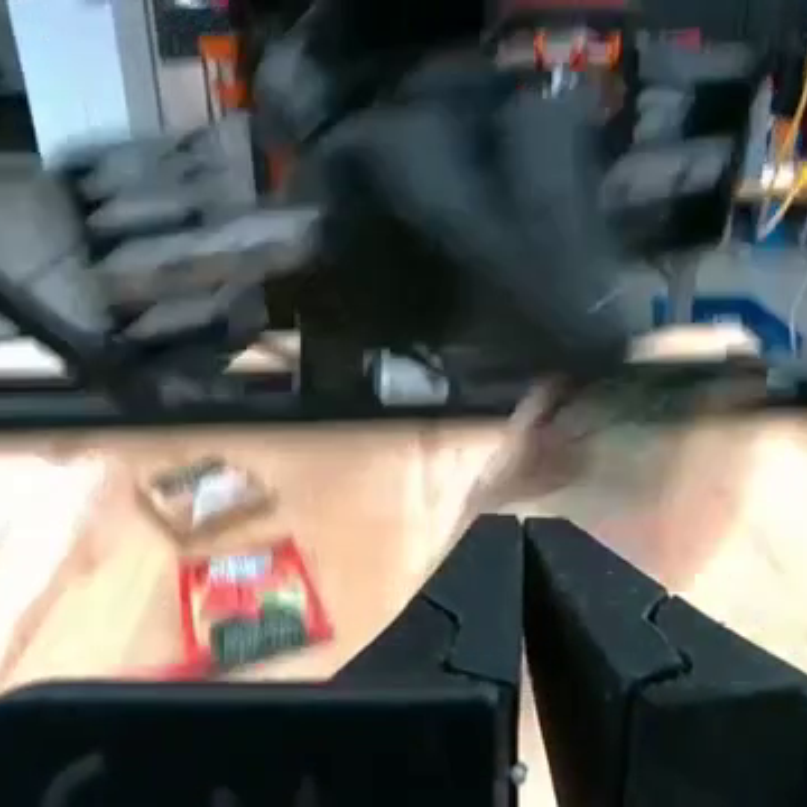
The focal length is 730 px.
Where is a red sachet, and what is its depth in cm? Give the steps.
Pixel: (252, 613)
Edge pixels: (182, 620), (314, 593)
Span in pixels = √((314 - 182)² + (620 - 593)²) = 135 px
Actual span ≈ 6.2 cm
Distance from the camera = focal length × actual span / span in pixels = 730 × 6.2 / 135 = 33.5 cm
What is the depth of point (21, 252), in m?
3.169
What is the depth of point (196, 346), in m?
0.186
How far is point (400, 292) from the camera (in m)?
0.171
